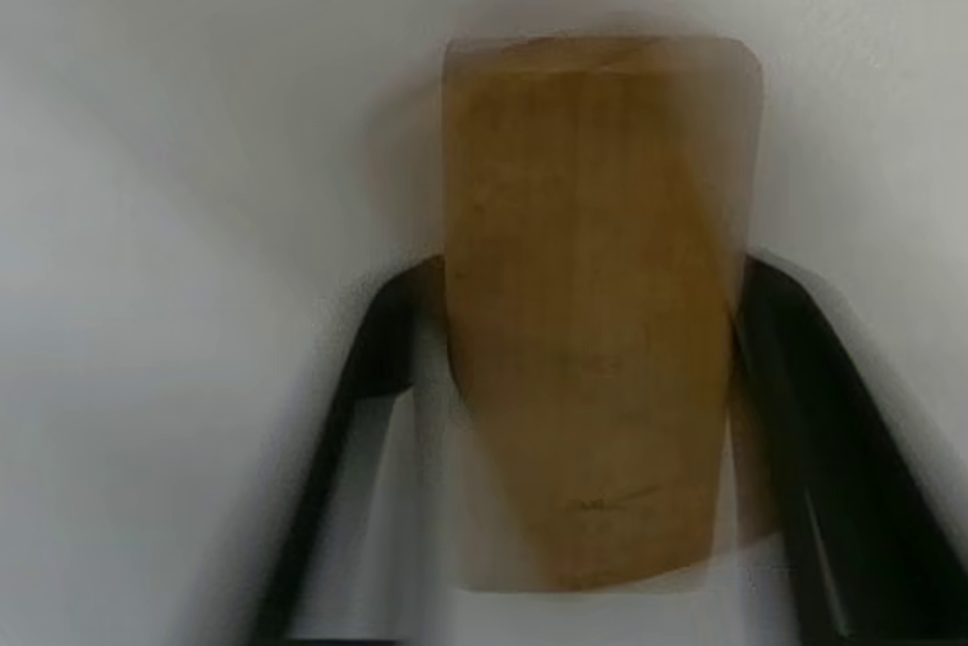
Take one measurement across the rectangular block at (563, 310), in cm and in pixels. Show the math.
Actual size ≈ 3.5 cm
Edges: (442, 305), (732, 317)
Size in pixels = √((732 − 442)² + (317 − 305)²) = 290 px
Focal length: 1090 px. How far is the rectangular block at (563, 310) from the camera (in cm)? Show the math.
Depth = focal length × actual size ÷ size in pixels = 1090 × 3.5 ÷ 290 = 13.2 cm
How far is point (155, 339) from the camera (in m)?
0.149
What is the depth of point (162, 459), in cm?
15.6
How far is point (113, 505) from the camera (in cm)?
15.9
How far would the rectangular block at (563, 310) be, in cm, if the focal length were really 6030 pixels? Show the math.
Depth = focal length × actual size ÷ size in pixels = 6030 × 3.5 ÷ 290 = 72.8 cm
